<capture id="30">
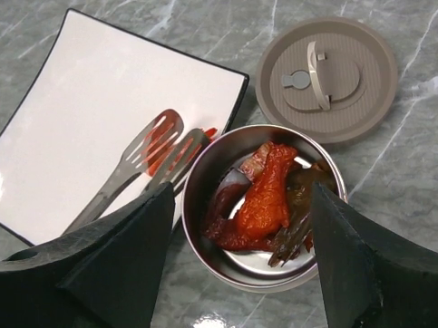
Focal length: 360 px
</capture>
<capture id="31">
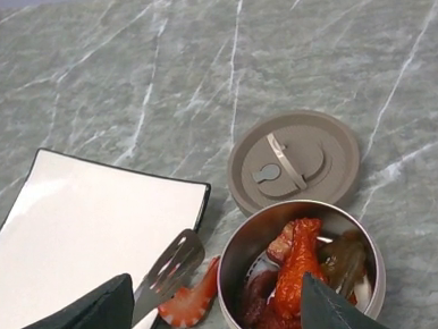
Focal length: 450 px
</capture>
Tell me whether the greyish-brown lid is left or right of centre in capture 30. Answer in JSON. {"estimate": "right"}
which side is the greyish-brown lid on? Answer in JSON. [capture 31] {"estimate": "right"}
